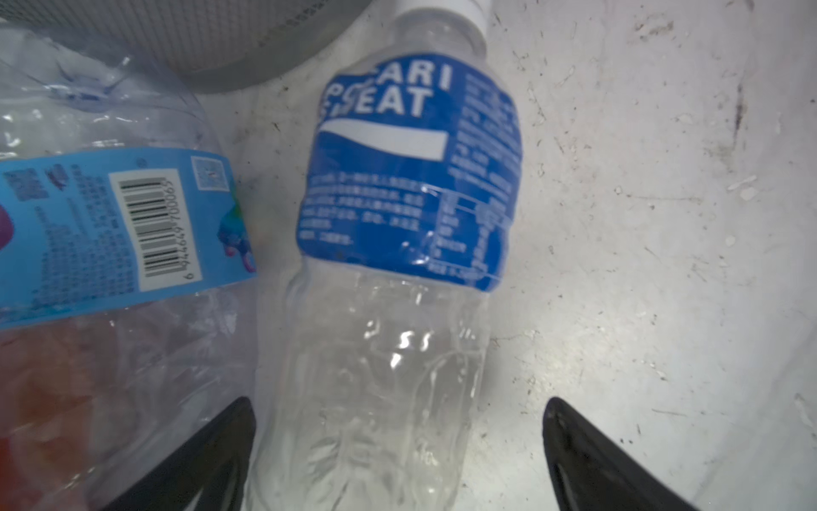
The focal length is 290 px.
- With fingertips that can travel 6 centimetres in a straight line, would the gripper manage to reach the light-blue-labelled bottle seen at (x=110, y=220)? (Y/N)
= N
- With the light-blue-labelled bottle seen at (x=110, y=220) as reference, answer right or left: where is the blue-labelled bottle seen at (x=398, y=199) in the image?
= right
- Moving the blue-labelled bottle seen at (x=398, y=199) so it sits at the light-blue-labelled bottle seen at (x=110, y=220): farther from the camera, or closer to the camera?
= farther
